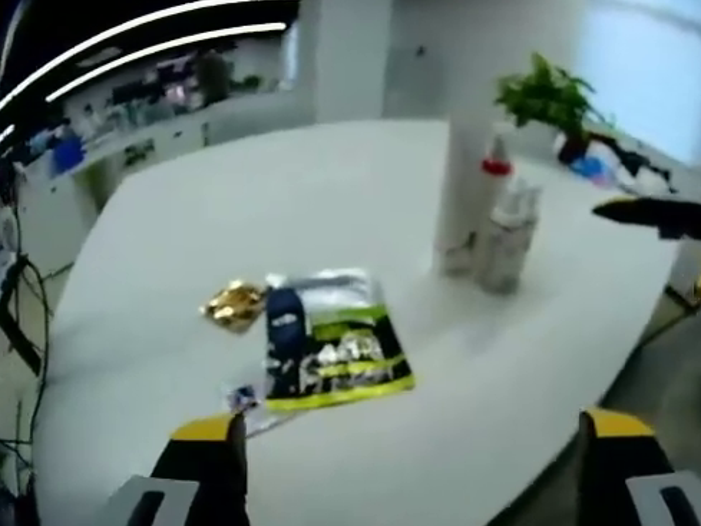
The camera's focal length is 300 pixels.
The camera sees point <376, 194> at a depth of 51.4 centimeters.
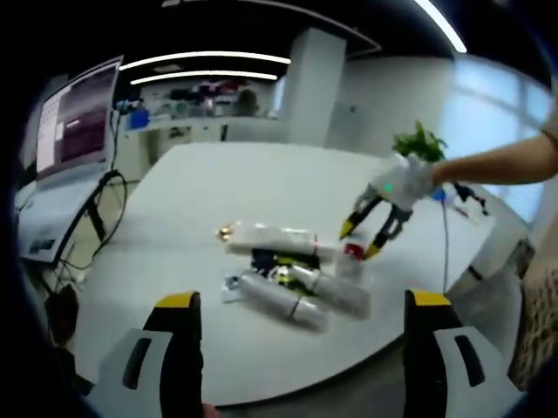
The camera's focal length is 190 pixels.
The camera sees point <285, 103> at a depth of 260.7 centimeters.
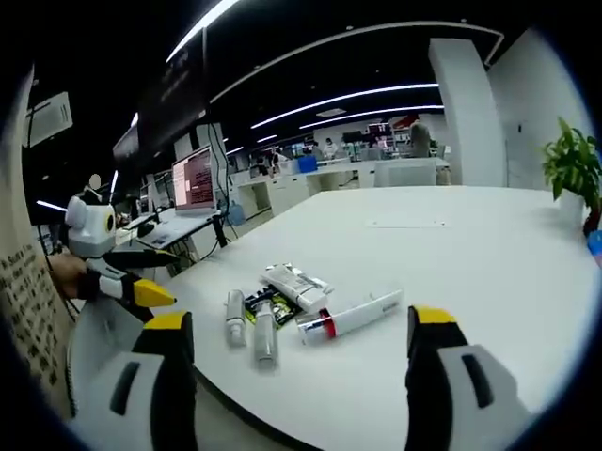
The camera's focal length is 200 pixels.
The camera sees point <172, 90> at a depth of 44.8 centimeters.
